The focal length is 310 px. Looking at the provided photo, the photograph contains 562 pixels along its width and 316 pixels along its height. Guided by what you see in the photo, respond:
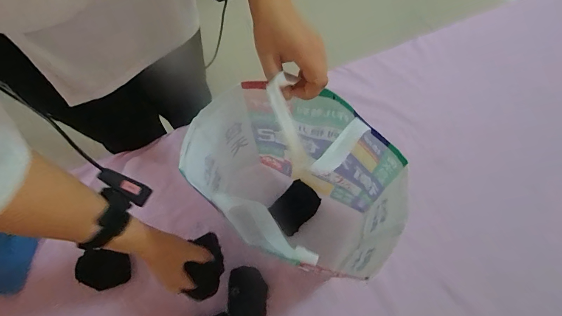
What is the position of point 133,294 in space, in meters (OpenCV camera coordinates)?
(-0.263, 0.244, 0.545)

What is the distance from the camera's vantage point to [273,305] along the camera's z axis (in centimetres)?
54.1

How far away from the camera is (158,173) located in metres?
0.661

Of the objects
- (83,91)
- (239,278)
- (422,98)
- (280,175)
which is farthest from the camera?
(422,98)

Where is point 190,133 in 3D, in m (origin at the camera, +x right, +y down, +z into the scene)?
(-0.108, -0.030, 0.367)

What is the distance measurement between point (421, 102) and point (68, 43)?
73.4 cm

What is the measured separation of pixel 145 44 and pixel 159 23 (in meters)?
0.041

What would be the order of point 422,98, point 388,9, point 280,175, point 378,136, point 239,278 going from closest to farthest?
point 378,136 < point 239,278 < point 280,175 < point 422,98 < point 388,9

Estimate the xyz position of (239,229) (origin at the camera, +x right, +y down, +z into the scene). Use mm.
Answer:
(-44, 75, 323)

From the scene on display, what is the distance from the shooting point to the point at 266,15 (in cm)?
34.7

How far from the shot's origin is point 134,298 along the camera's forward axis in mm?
543

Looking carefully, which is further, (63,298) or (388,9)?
(388,9)

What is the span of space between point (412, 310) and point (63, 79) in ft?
2.295

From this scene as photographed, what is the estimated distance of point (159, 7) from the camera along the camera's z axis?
463 mm

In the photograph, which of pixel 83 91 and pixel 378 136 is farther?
pixel 83 91

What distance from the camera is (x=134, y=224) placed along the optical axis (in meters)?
0.412

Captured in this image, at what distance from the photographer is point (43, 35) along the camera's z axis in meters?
0.400

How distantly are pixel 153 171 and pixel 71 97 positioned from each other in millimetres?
216

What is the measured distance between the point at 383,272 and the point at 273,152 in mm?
311

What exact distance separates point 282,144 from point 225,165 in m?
0.108

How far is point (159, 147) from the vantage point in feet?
2.197

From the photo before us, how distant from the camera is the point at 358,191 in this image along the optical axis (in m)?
0.553

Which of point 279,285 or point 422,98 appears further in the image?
point 422,98
